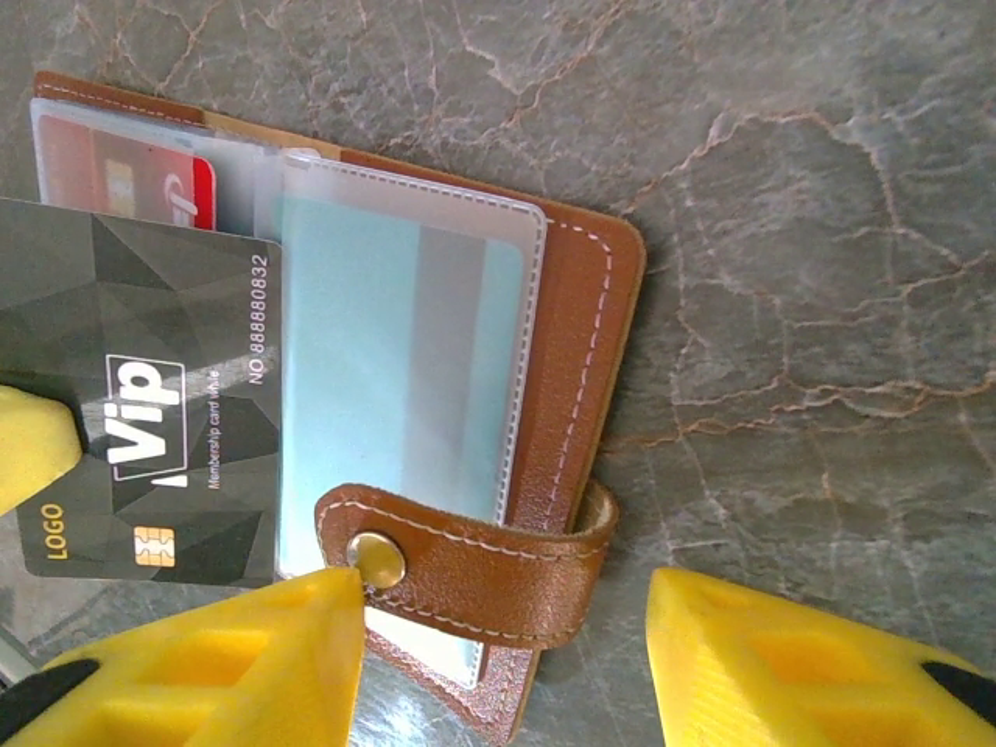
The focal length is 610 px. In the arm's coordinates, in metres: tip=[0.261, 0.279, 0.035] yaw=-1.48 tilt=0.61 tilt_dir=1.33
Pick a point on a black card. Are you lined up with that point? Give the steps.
Black card: at (143, 326)
Going straight down, the gripper lands at: (506, 597)
Error right in the picture: about -0.077 m
Error up in the picture: about 0.036 m
Picture right, in the arm's axes = (cos(yaw), sin(yaw)) = (cos(-1.48), sin(-1.48)) = (0.091, -0.996)
Picture up, in the arm's axes = (-sin(yaw), cos(yaw)) = (0.996, 0.091)
Move = error right * picture right + error up * picture up = -0.077 * (0.091, -0.996) + 0.036 * (0.996, 0.091) = (0.029, 0.080) m
New position = tip + move = (0.261, 0.279) + (0.029, 0.080) = (0.290, 0.359) m
Length of the move = sqrt(0.029^2 + 0.080^2) = 0.085 m
Lined up (within 0.02 m)? 0.085 >= 0.02, so no
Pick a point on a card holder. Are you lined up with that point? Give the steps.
Card holder: at (593, 257)
Going straight down, the gripper lands at: (506, 597)
Error right in the picture: about 0.010 m
Error up in the picture: about 0.051 m
Picture right, in the arm's axes = (cos(yaw), sin(yaw)) = (cos(-1.48), sin(-1.48)) = (0.091, -0.996)
Picture up, in the arm's axes = (-sin(yaw), cos(yaw)) = (0.996, 0.091)
Move = error right * picture right + error up * picture up = 0.010 * (0.091, -0.996) + 0.051 * (0.996, 0.091) = (0.052, -0.005) m
New position = tip + move = (0.261, 0.279) + (0.052, -0.005) = (0.313, 0.274) m
Length of the move = sqrt(0.052^2 + (-0.005)^2) = 0.052 m
Lined up (within 0.02 m)? 0.052 >= 0.02, so no
